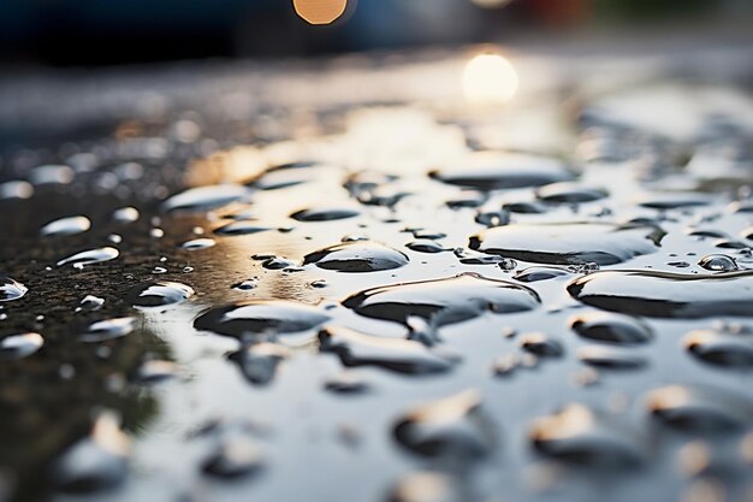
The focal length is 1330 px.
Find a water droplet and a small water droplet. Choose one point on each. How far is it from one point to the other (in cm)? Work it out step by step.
Water droplet: pixel (444, 300), depth ≈ 9.7 cm
Small water droplet: pixel (383, 352), depth ≈ 8.8 cm
Difference in the image plane ≈ 0.5 cm
Depth difference = 9.7 - 8.8 = 0.9 cm
Distance = sqrt(difference in the image plane^2 + depth difference^2) = sqrt(0.5^2 + 0.9^2) = 1.0 cm
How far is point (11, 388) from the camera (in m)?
0.09
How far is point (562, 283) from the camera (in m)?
0.10
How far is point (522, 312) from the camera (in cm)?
9.4
